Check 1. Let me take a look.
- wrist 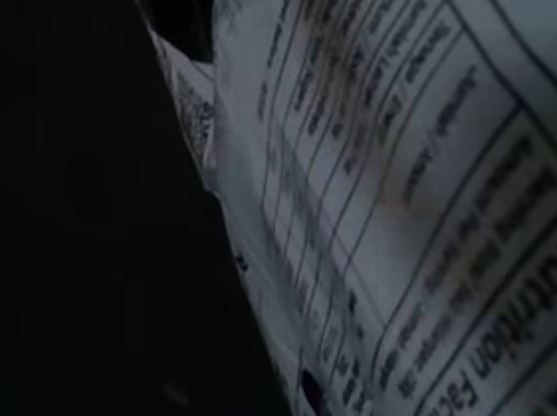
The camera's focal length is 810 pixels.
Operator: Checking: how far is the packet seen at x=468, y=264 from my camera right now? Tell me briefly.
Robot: Around 69 millimetres.
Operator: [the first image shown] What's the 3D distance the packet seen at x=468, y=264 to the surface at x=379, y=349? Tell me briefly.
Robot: Estimated: 13 millimetres.
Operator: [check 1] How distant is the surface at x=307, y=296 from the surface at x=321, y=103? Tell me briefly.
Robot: About 24 millimetres apart.
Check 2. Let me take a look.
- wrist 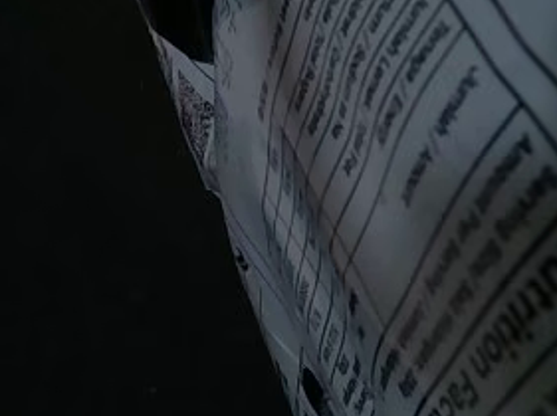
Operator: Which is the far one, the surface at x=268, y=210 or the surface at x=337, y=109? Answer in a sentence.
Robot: My answer is the surface at x=268, y=210.
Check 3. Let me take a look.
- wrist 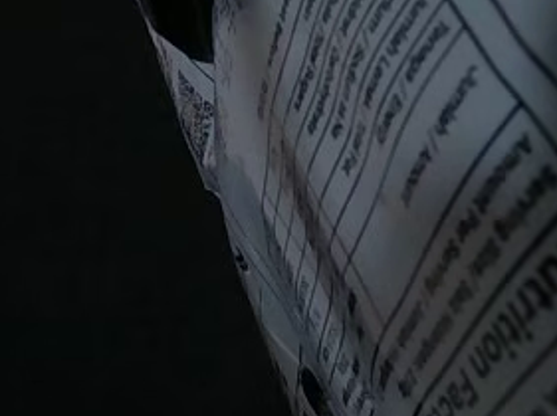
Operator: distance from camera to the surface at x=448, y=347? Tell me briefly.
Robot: Roughly 75 millimetres.
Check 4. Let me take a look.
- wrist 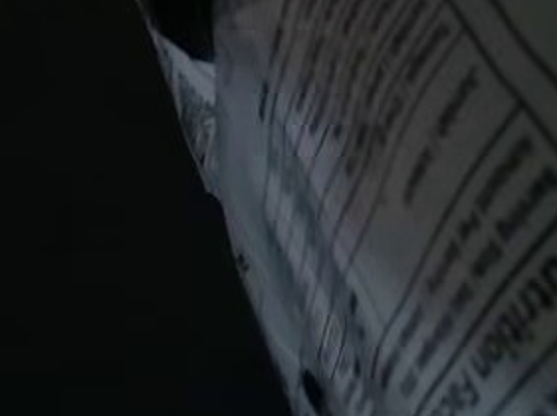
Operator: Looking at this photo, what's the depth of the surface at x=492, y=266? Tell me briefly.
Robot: Depth: 72 millimetres.
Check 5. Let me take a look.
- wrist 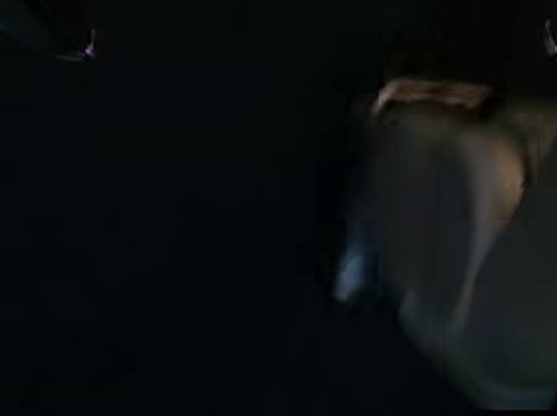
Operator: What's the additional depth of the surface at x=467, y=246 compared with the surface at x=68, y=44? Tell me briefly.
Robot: Around 157 millimetres deeper.
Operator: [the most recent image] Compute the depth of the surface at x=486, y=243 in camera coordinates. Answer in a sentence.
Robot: Its depth is about 257 millimetres.
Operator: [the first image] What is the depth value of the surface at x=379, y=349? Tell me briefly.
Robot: Roughly 77 millimetres.
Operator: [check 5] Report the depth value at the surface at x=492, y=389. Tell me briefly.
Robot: 279 millimetres, roughly.
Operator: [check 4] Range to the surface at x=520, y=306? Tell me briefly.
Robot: Maybe 71 millimetres.
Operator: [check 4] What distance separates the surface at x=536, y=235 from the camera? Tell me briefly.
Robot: Around 69 millimetres.
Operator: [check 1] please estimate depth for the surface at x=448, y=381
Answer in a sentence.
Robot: It's roughly 72 millimetres from the lens.
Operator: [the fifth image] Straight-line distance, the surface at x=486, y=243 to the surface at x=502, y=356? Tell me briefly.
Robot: Close to 36 millimetres.
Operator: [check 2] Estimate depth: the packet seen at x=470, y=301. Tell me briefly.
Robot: Somewhere near 72 millimetres.
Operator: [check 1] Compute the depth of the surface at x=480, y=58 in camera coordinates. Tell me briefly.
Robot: Around 63 millimetres.
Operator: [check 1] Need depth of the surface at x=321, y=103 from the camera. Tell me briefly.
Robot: 73 millimetres or so.
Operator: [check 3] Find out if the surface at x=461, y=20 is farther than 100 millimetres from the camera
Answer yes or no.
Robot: No
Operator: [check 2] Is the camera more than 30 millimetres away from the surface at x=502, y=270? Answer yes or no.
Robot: Yes
